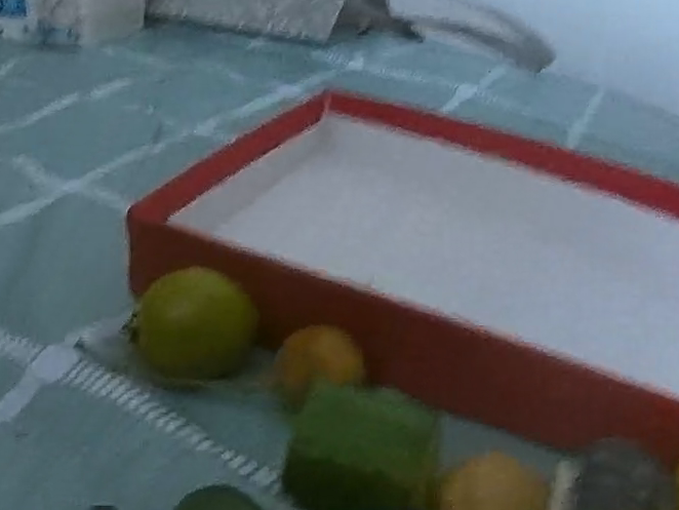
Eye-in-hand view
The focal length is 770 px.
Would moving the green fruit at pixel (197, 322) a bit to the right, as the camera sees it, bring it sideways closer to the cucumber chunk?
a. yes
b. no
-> a
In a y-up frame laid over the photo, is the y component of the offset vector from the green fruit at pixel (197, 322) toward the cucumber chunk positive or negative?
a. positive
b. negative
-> b
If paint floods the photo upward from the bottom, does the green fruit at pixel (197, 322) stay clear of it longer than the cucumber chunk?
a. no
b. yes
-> b
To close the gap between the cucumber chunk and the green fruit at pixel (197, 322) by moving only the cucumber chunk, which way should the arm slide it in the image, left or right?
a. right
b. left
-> b
